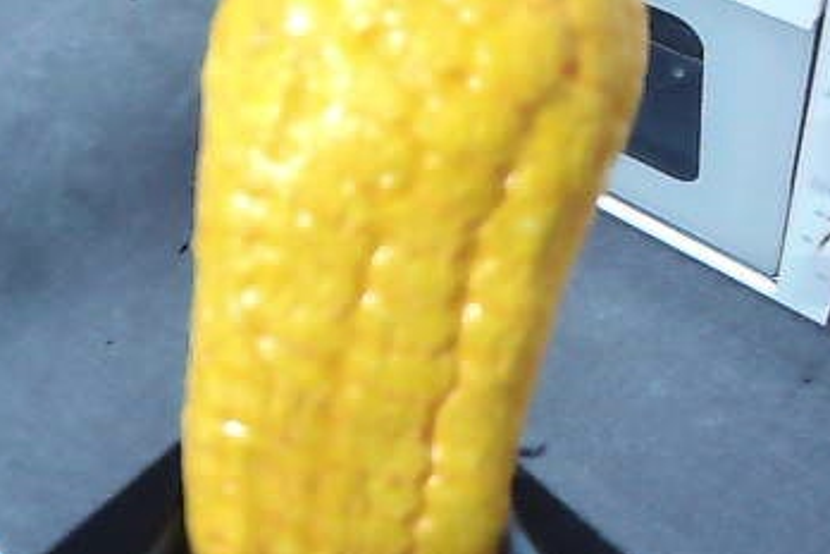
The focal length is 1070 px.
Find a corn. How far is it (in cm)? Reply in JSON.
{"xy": [392, 335], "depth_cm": 8.7}
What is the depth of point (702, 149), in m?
0.369
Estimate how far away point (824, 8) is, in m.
0.280
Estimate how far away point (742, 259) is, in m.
0.408
